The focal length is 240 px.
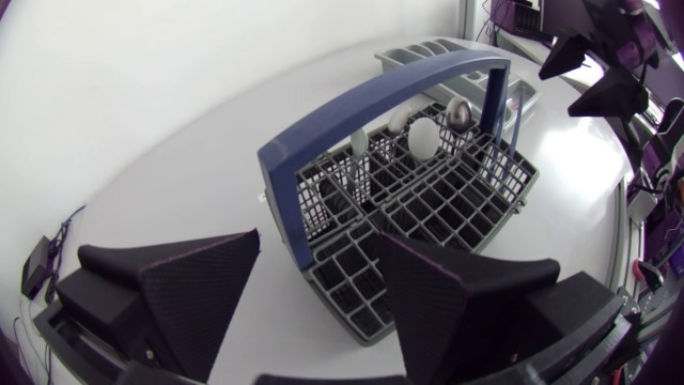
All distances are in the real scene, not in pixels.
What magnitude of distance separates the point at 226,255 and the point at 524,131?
0.538 meters

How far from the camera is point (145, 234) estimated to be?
12.93 inches

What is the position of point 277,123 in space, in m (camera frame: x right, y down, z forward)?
(-0.113, -0.105, 0.484)

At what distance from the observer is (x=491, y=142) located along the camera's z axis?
20.4 cm

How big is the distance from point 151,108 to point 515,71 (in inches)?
42.15

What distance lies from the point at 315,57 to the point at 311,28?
0.100 meters

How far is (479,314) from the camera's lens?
37 mm

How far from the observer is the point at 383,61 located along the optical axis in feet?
1.744

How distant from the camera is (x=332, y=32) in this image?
69.6 cm

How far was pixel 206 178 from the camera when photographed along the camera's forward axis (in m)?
0.403

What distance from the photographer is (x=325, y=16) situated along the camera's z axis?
0.643 m

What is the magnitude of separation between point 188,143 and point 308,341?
0.488 m

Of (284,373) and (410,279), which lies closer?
(410,279)

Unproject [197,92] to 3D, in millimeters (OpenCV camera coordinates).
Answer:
(-352, -214, 538)

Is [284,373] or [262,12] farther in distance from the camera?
[262,12]

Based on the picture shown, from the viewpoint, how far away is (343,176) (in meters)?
0.211

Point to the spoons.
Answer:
(424, 136)

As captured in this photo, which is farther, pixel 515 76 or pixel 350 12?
pixel 350 12
